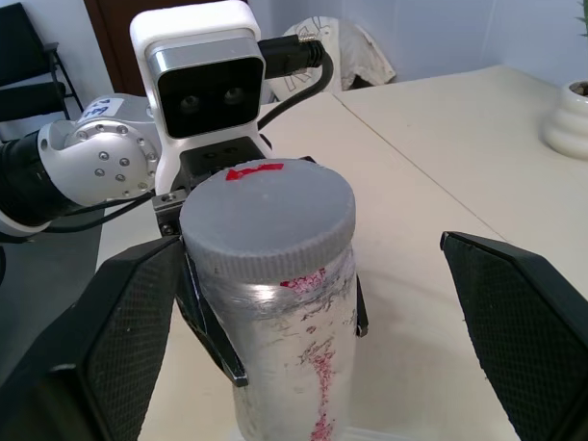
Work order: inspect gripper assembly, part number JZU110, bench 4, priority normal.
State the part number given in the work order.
JZU110
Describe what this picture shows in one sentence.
A white and black robot arm with a camera holds a clear container with a grey lid and red smudges above a pale tabletop, while the black jaws of another gripper reach in from the sides.
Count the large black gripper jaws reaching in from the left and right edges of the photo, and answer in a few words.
Two jaws
From where this photo was taken, how far away is pixel <46, 188> in cm? Roughly is fine. Number only.
23
Could you estimate how far the lid seen at <268, 212> is from the camera in cm? Roughly is fine. Number only.
11
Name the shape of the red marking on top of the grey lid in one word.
Arrow
